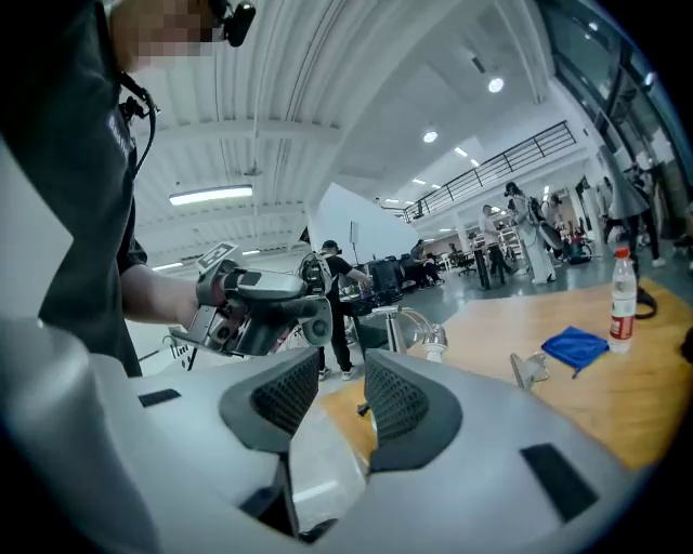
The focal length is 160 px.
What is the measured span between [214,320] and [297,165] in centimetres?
262.7

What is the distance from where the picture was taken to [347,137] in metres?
1.566

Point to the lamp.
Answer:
(436,338)

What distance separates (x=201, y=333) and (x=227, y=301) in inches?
2.01

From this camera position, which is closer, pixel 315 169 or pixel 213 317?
pixel 213 317

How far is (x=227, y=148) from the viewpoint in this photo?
139.2cm

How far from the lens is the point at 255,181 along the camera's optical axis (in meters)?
2.152

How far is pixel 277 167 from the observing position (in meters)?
2.026

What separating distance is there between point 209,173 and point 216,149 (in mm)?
460

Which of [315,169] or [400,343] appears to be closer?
[400,343]

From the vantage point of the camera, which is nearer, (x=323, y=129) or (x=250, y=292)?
(x=250, y=292)

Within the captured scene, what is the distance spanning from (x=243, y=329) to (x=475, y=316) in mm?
873

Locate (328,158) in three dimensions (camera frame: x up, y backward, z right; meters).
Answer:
(1.584, -1.943, -0.234)

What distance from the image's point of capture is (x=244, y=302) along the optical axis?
0.180 m

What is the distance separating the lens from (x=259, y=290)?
6.43 inches

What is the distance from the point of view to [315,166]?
7.268 ft

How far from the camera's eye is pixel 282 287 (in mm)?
163

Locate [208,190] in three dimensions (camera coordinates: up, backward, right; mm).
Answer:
(1084, -1600, -1768)
